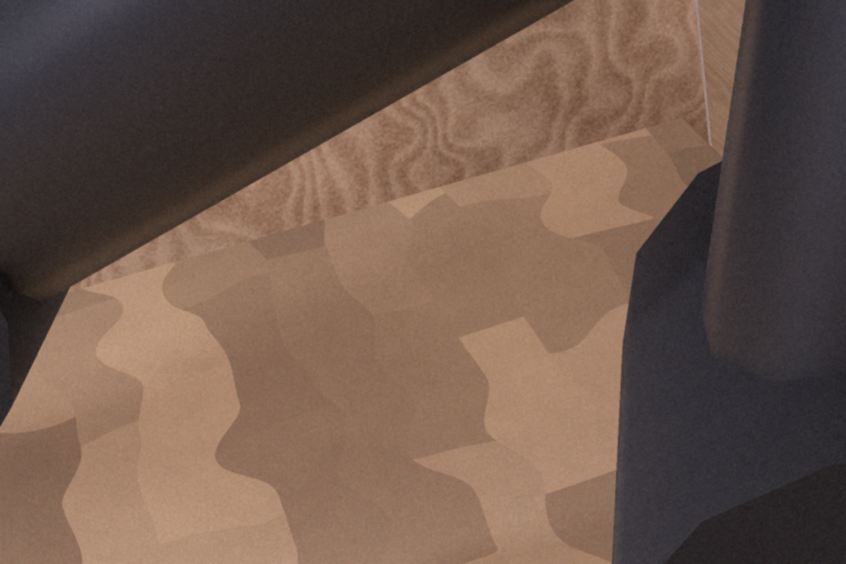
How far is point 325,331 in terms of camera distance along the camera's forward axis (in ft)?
2.666

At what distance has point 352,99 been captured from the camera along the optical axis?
0.362 metres

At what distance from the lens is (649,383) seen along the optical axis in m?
0.358

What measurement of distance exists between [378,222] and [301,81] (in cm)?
52.7

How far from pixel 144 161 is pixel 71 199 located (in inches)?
0.90

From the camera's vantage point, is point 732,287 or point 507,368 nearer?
point 732,287

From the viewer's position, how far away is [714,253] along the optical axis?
340 millimetres

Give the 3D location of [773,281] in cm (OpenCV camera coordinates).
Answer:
(5.6, 0.0, 31.5)

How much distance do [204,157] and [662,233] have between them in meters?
0.093

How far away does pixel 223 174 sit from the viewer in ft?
1.273

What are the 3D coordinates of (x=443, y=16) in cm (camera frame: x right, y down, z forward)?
(0.4, -4.5, 33.7)

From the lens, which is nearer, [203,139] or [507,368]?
[203,139]

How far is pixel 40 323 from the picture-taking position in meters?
0.460

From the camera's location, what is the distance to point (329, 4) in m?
0.336

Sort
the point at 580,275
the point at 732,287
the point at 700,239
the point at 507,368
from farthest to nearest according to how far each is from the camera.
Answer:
the point at 580,275 → the point at 507,368 → the point at 700,239 → the point at 732,287

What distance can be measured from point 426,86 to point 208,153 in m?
0.502

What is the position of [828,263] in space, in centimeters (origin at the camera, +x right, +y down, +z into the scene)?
(6.3, -0.3, 30.4)

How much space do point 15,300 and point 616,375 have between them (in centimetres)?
35.7

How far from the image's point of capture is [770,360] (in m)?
0.320

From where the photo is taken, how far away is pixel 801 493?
0.298 meters

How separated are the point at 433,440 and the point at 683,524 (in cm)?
42.9

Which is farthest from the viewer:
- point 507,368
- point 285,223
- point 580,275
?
point 285,223
